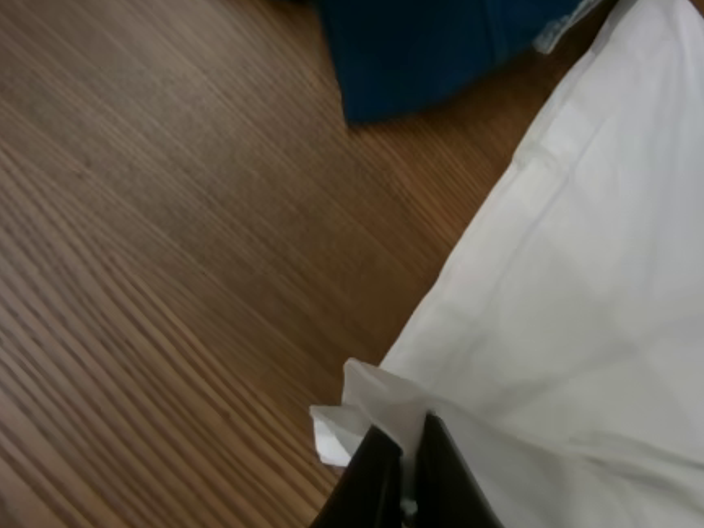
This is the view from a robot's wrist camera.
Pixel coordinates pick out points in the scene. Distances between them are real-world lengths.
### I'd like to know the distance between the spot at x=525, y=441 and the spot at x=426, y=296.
I get 0.098 m.

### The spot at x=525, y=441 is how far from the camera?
The camera is 0.282 m from the spot at x=525, y=441.

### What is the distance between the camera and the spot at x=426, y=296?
Roughly 0.276 m from the viewpoint.

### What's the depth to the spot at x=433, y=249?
Estimated at 0.276 m.

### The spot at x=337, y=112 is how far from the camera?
It's roughly 0.271 m from the lens.

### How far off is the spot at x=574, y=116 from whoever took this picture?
The spot at x=574, y=116 sits about 0.283 m away.

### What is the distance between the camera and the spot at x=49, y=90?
Its depth is about 0.257 m.

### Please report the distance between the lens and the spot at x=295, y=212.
Approximately 0.269 m.

